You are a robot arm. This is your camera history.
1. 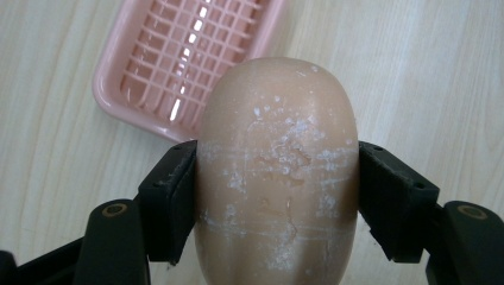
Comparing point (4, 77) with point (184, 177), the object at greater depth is point (4, 77).
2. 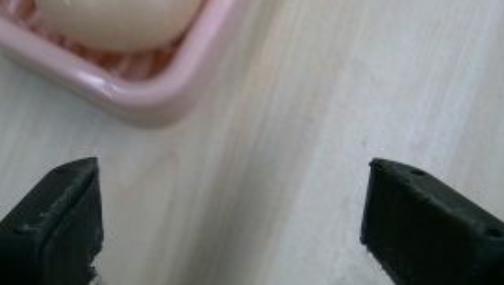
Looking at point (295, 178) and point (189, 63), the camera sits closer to point (189, 63).
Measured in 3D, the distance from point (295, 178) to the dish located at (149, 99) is 6.4 centimeters.
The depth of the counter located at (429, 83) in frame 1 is 17.1 centimeters.
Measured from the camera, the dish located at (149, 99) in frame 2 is 11.7 centimeters away.
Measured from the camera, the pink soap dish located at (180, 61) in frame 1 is 16.2 centimeters away.
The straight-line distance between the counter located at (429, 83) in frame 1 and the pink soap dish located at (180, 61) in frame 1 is 16.5 centimeters.
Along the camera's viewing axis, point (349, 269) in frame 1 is 17.4 centimeters out.
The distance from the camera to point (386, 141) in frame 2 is 15.8 centimeters.
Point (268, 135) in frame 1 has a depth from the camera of 7.4 centimeters.
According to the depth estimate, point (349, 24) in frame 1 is 17.2 centimeters from the camera.
